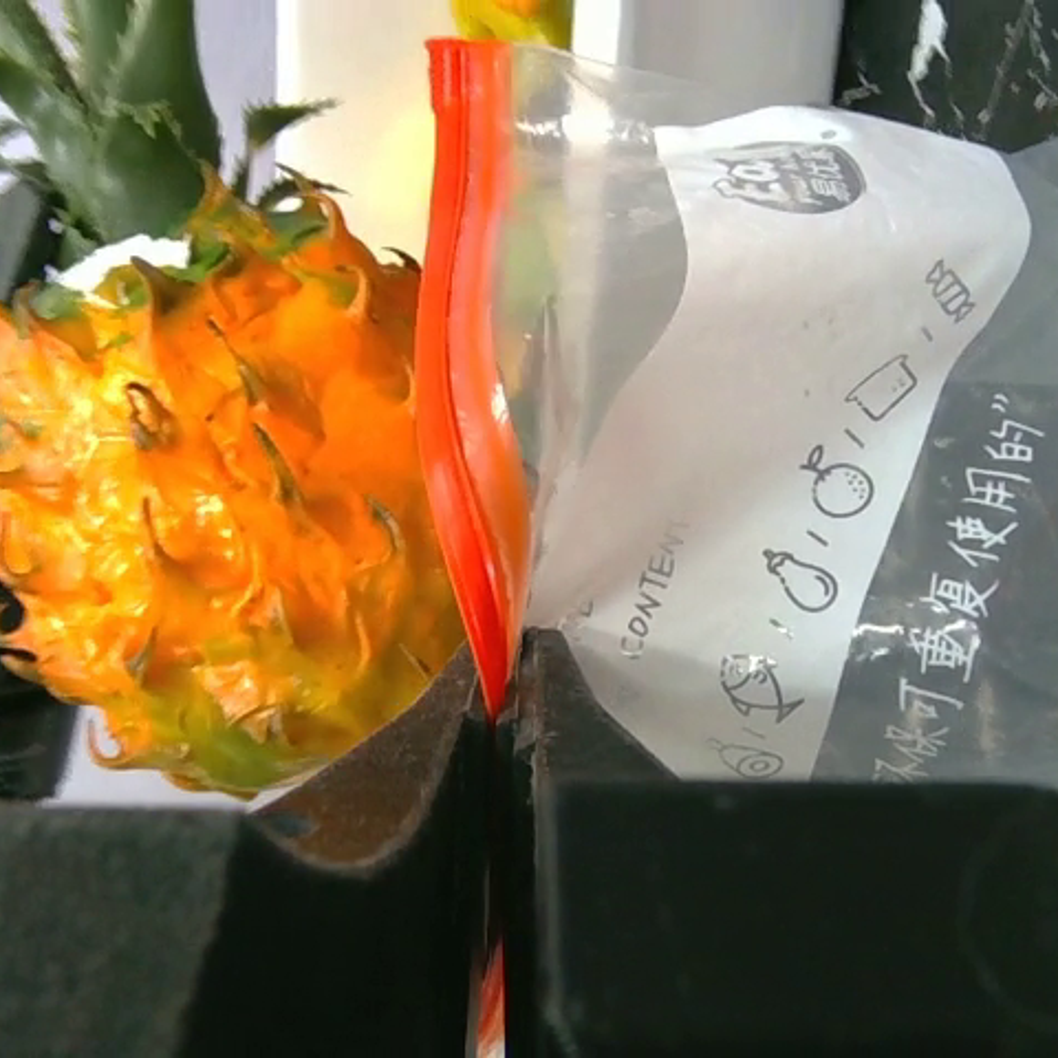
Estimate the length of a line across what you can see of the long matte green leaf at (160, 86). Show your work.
Physical size ≈ 1.9 cm
Opposite edges: (103, 98), (203, 78)
Size in the image = sqrt((203 - 103)^2 + (98 - 78)^2) = 102 px
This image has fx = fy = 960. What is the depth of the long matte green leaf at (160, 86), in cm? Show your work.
Distance from the camera = focal length * physical size / size in the image = 960 * 1.9 / 102 = 17.9 cm
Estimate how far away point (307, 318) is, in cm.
16.0
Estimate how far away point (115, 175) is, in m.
0.174
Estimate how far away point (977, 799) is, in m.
0.034
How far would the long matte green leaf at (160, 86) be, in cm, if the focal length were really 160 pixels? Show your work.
Distance from the camera = focal length * physical size / size in the image = 160 * 1.9 / 102 = 3.0 cm
